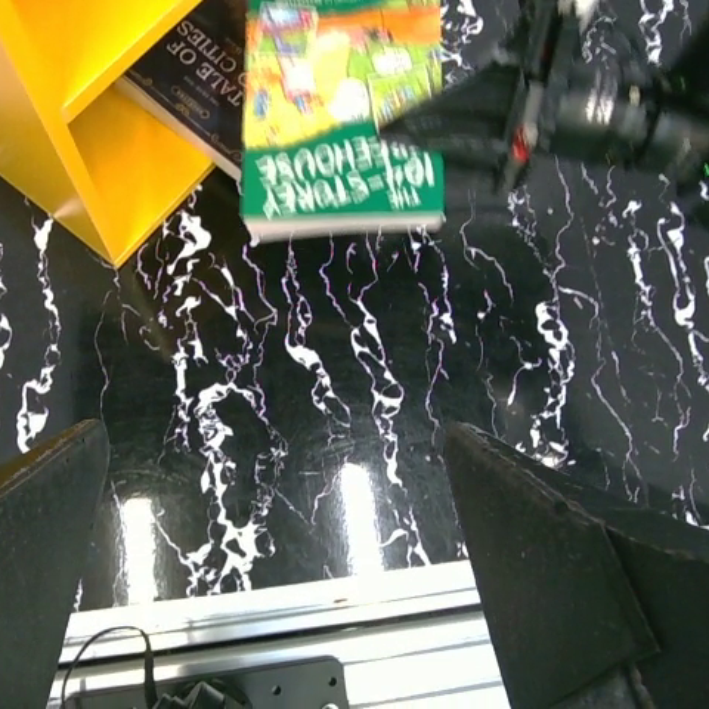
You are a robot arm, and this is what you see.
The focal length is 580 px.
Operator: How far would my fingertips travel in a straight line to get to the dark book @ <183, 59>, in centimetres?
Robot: The fingertips are 44 centimetres from the dark book @ <183, 59>.
